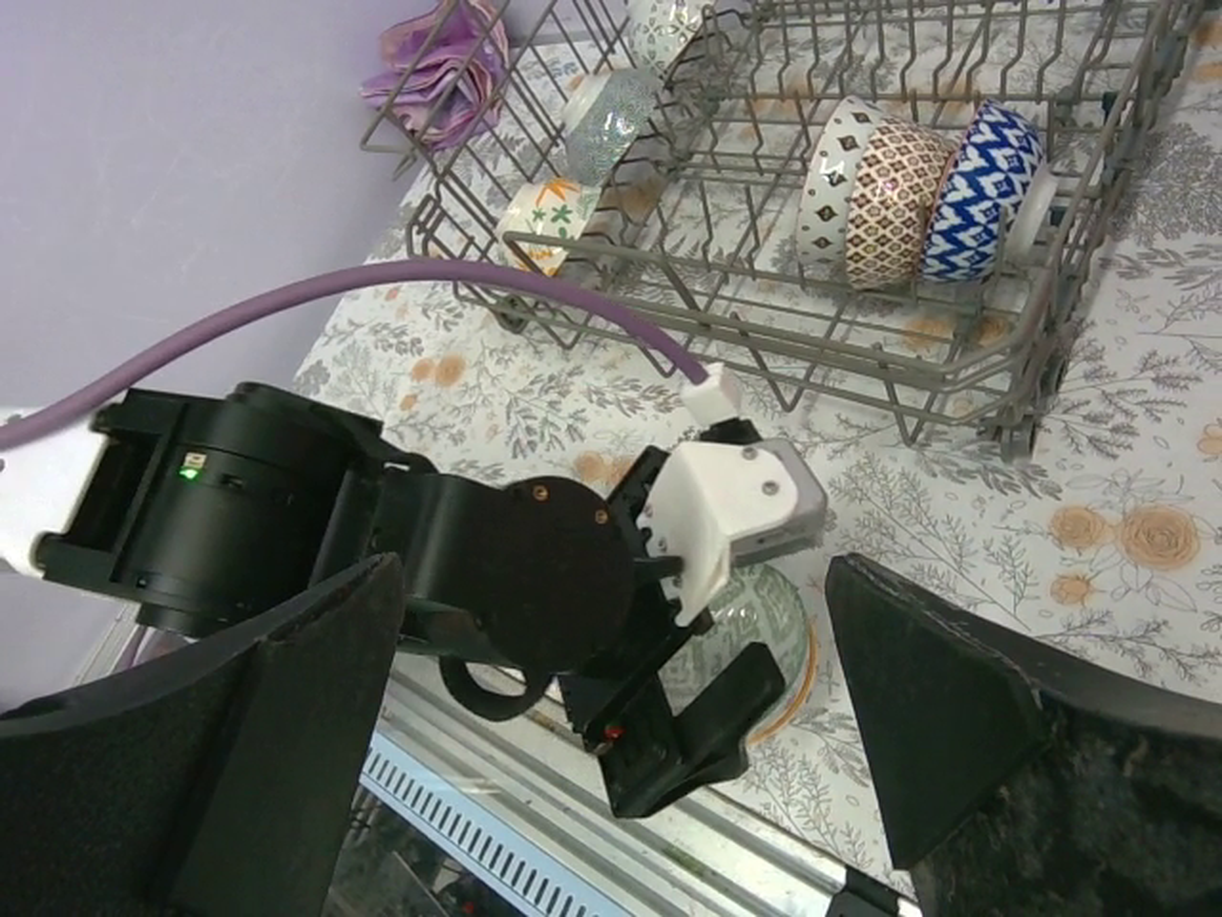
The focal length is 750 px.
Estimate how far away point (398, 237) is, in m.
0.924
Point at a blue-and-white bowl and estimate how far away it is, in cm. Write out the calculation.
Position in the image: (999, 157)
Endpoints: (944, 182), (1015, 216)
Span in pixels = sqrt((1015 - 944)^2 + (216 - 182)^2) = 79 px
Physical span: about 4.6 cm
Distance = focal length * physical span / span in pixels = 750 * 4.6 / 79 = 43.7 cm
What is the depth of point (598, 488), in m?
0.619
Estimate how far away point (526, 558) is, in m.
0.210
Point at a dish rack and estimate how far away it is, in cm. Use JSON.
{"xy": [690, 237], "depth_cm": 69.4}
